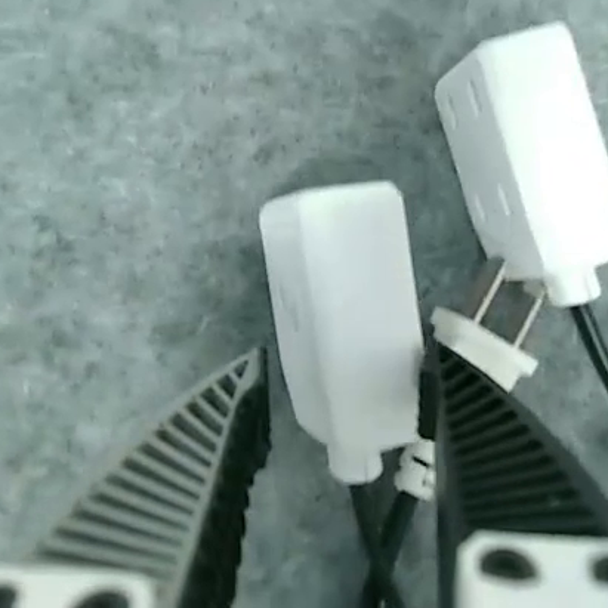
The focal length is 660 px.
If this photo were rotated 90 degrees clockwise, would the white outlet socket end up above or below the two-prong plug?
A: below
B: above
B
Which side of the white outlet socket needs a block so the two-prong plug can't slide sideways into it, right or left, from the camera's view?
A: left
B: right
B
